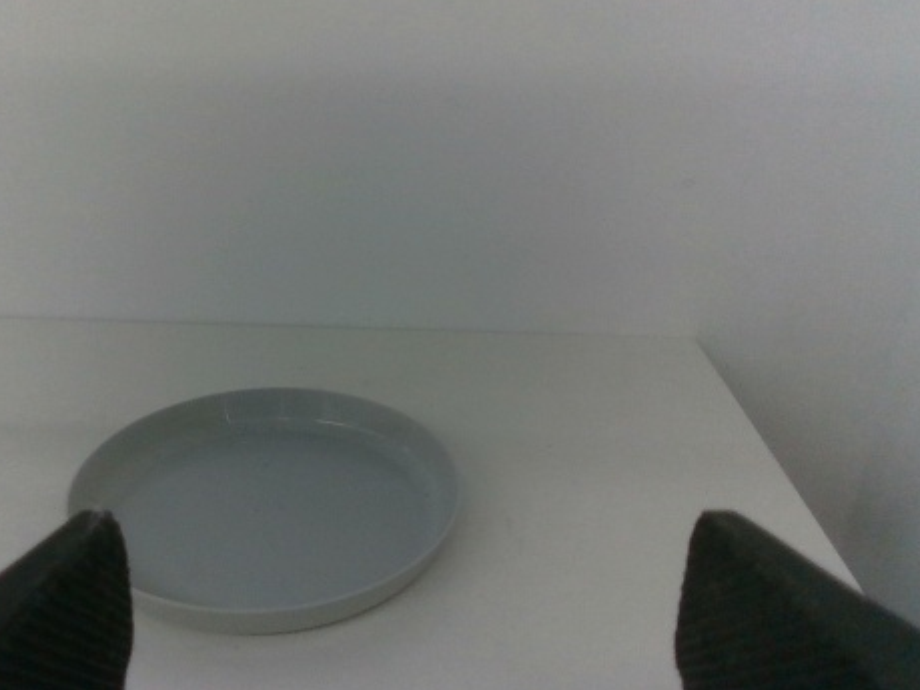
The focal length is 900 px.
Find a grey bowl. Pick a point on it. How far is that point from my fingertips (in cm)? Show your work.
Where the fingertips would meet: at (401, 588), depth ≈ 11.9 cm
Grey bowl: at (263, 504), depth ≈ 45.1 cm
Forward = object depth - fingertip depth = 45.1 - 11.9 = 33.2 cm
Right of the fingertips ≈ -4.8 cm
Down from the fingertips ≈ 4.8 cm
Distance = sqrt(forward^2 + right^2 + down^2) = sqrt(33.2^2 + (-4.8)^2 + 4.8^2) = 33.9 cm
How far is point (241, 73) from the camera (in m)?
0.587
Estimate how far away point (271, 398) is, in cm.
51.8
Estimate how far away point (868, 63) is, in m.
0.567
